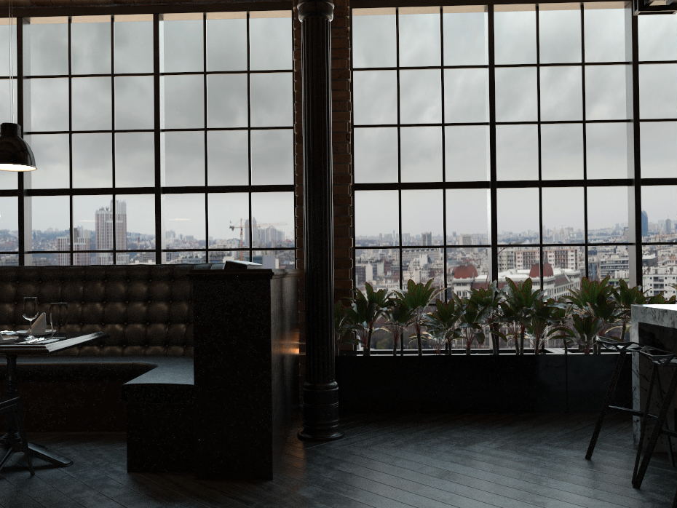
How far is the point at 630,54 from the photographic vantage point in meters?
5.67

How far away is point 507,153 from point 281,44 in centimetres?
222

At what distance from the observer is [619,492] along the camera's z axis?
3.27 meters

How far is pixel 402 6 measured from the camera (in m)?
5.67

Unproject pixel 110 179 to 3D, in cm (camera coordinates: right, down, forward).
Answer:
(-205, -67, 576)

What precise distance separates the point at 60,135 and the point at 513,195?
13.4 feet

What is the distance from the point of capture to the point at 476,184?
5.69m

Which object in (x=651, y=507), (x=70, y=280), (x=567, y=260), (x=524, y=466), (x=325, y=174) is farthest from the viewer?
(x=567, y=260)

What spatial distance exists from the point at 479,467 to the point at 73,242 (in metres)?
4.01

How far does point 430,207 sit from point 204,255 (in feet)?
6.70

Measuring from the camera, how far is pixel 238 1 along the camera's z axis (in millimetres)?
5721

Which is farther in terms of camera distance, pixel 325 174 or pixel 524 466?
pixel 325 174

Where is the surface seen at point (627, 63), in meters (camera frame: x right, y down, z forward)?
(2.51, -1.66, 5.70)

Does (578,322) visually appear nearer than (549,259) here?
Yes

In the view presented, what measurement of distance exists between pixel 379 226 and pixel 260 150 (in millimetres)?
1259

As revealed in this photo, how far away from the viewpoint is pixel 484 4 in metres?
5.66

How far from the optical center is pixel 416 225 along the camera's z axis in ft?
18.7

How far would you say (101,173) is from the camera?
5.76 meters

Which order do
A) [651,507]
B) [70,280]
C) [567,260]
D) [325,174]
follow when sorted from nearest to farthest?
[651,507] → [325,174] → [70,280] → [567,260]

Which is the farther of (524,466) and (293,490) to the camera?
(524,466)

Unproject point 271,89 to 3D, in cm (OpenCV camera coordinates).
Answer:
(-59, -147, 575)

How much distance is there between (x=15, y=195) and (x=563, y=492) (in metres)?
5.04

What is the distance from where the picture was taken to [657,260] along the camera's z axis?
5.66 meters
